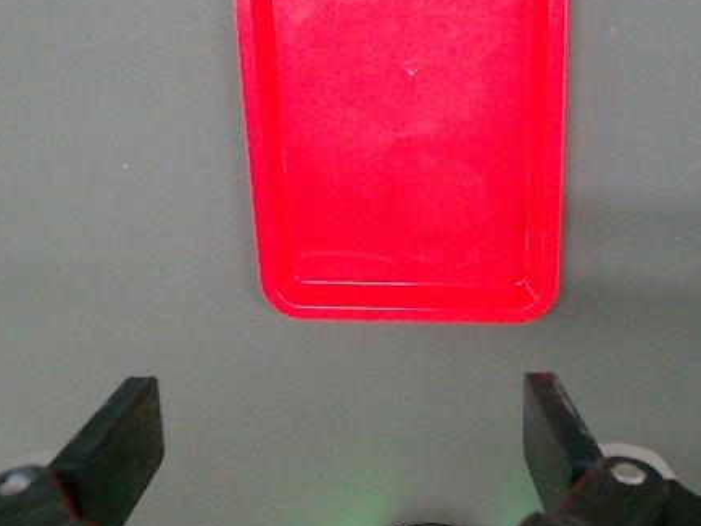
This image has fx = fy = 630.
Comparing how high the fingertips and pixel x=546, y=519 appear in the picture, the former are higher.
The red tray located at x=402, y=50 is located 41 centimetres from the end effector's fingertips.
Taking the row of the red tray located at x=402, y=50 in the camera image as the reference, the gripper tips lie below it.
